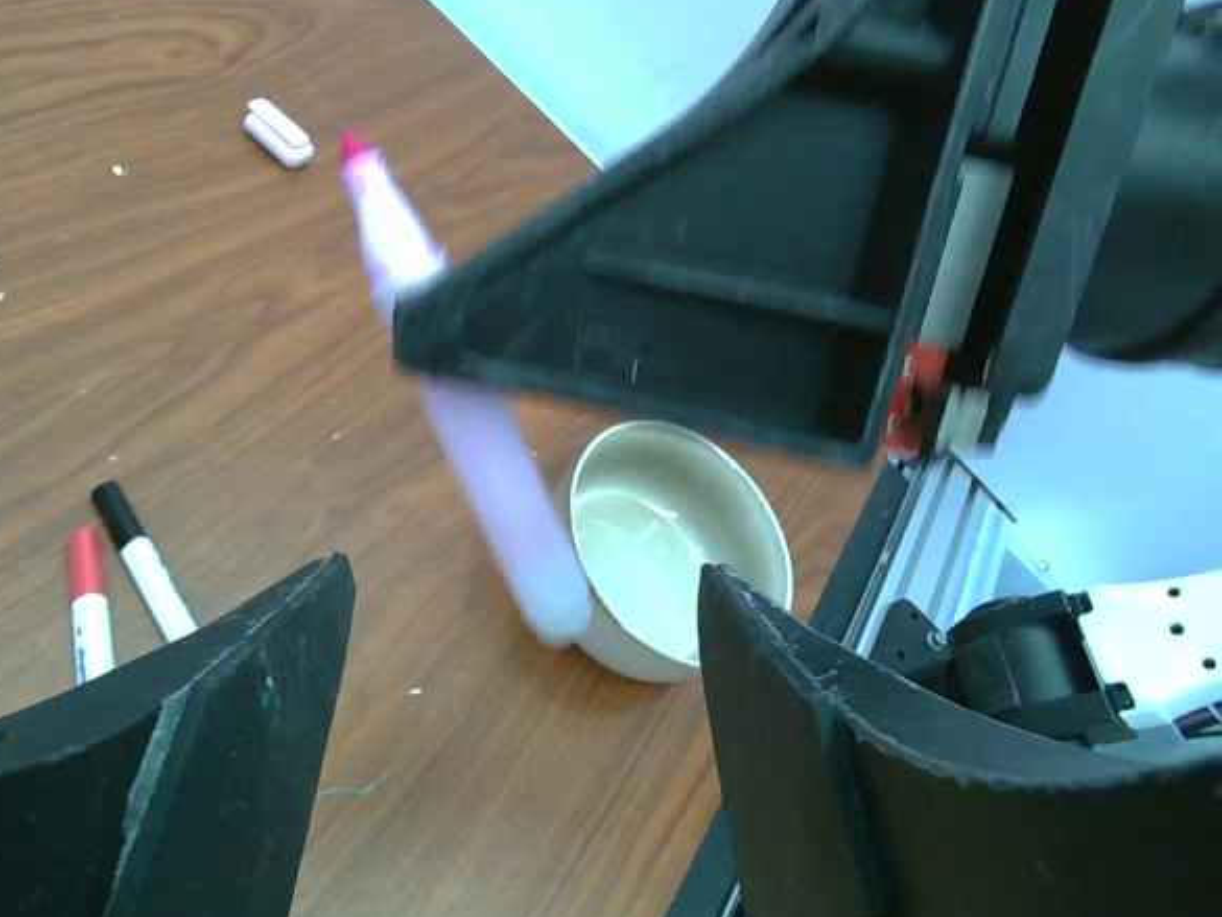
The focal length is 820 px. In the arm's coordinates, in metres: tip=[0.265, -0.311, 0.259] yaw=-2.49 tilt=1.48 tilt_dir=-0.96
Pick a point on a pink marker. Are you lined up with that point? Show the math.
Pink marker: pixel (477, 427)
Spot straight below the gripper: (266, 831)
Offset right in the picture ≈ -0.014 m (as if seen from straight overhead; perspective puts the point's pixel right of the landing spot)
Offset up in the picture ≈ 0.025 m
Picture right, in the arm's axes = (cos(yaw), sin(yaw)) = (cos(-2.49), sin(-2.49)) = (-0.795, -0.606)
Picture up, in the arm's axes = (-sin(yaw), cos(yaw)) = (0.606, -0.795)
Move = offset right · picture right + offset up · picture up = -0.014 · (-0.795, -0.606) + 0.025 · (0.606, -0.795) = (0.026, -0.011) m
New position = tip + move = (0.265, -0.311) + (0.026, -0.011) = (0.291, -0.322) m
Distance to move = √(0.026² + (-0.011)²) = 0.028 m
Lined up (within 0.02 m)? 0.028 ≥ 0.02, so no
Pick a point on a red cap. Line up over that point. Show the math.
Red cap: pixel (82, 548)
Spot straight below the gripper: (266, 831)
Offset right in the picture ≈ -0.098 m
Offset up in the picture ≈ 0.097 m
Picture right, in the arm's axes = (cos(yaw), sin(yaw)) = (cos(-2.49), sin(-2.49)) = (-0.795, -0.606)
Picture up, in the arm's axes = (-sin(yaw), cos(yaw)) = (0.606, -0.795)
Move = offset right · picture right + offset up · picture up = -0.098 · (-0.795, -0.606) + 0.097 · (0.606, -0.795) = (0.137, -0.018) m
New position = tip + move = (0.265, -0.311) + (0.137, -0.018) = (0.402, -0.329) m
Distance to move = √(0.137² + (-0.018)²) = 0.138 m
Lined up before moving (within 0.02 m)? 0.138 ≥ 0.02, so no
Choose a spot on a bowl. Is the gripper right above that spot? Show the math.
Bowl: pixel (659, 504)
Spot straight below the gripper: (266, 831)
Offset right in the picture ≈ 0.193 m
Offset up in the picture ≈ 0.201 m
Picture right, in the arm's axes = (cos(yaw), sin(yaw)) = (cos(-2.49), sin(-2.49)) = (-0.795, -0.606)
Picture up, in the arm's axes = (-sin(yaw), cos(yaw)) = (0.606, -0.795)
Move = offset right · picture right + offset up · picture up = 0.193 · (-0.795, -0.606) + 0.201 · (0.606, -0.795) = (-0.032, -0.277) m
New position = tip + move = (0.265, -0.311) + (-0.032, -0.277) = (0.233, -0.588) m
Distance to move = √((-0.032)² + (-0.277)²) = 0.279 m
Lined up (within 0.02 m)? 0.279 ≥ 0.02, so no
